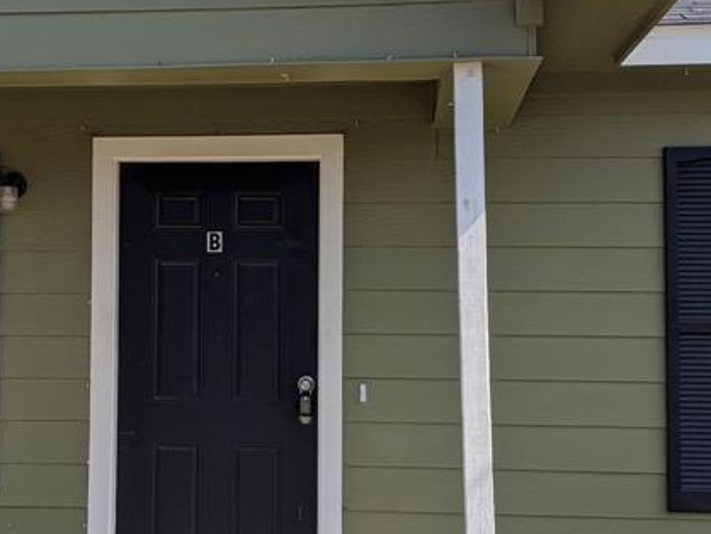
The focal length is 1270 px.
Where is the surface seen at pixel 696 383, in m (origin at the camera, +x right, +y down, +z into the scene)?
(1.27, 0.44, 4.89)

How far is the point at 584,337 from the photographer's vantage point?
492 cm

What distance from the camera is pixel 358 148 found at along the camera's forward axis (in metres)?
4.92

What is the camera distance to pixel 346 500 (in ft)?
15.9

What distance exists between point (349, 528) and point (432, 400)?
0.58 metres

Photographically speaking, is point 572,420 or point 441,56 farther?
point 572,420

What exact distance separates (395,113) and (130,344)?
1.37 meters

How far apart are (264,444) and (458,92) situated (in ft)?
5.82

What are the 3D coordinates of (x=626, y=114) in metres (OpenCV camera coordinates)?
(1.02, -0.58, 4.93)

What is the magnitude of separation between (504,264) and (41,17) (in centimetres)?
206

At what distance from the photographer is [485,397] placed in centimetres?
374

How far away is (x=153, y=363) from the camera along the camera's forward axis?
4.91m

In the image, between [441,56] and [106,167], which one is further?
[106,167]

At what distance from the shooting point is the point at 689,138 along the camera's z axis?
493 centimetres

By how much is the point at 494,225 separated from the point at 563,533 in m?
1.20

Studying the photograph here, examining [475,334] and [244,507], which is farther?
[244,507]

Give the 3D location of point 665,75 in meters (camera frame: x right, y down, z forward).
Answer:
(1.15, -0.72, 4.91)

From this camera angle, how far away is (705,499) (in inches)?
191

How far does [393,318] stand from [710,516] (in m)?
1.38

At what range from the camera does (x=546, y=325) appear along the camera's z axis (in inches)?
194

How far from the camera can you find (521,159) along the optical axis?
4.94 metres
